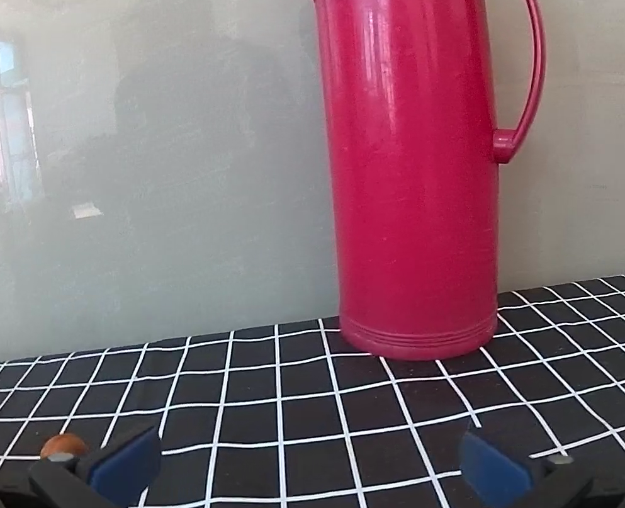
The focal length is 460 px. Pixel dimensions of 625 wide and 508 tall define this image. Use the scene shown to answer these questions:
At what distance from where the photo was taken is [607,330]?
0.337 metres

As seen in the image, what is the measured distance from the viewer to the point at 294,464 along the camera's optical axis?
237mm

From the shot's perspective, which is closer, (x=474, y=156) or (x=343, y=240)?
(x=474, y=156)

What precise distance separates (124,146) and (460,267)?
0.302m

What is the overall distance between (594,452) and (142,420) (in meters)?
0.285

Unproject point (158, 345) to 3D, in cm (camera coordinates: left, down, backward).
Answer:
(13.7, 7.9, -39.6)

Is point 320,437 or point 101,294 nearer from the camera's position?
point 320,437

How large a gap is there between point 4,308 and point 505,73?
0.555 m

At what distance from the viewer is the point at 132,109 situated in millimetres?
385

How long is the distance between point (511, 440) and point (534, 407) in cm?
3.7

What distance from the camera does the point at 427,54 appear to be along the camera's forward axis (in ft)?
0.938

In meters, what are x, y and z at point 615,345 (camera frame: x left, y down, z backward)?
(-0.244, 0.065, -0.315)

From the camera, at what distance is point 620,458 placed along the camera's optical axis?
0.199 meters

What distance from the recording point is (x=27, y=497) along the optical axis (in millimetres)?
67

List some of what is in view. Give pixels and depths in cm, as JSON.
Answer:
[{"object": "tabletop", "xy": [386, 428], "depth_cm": 26.0}, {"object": "flask", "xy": [411, 144], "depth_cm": 30.4}]

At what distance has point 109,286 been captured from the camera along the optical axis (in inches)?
16.49

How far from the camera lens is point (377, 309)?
0.341m

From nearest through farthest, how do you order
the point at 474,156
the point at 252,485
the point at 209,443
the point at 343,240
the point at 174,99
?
the point at 252,485
the point at 209,443
the point at 474,156
the point at 343,240
the point at 174,99
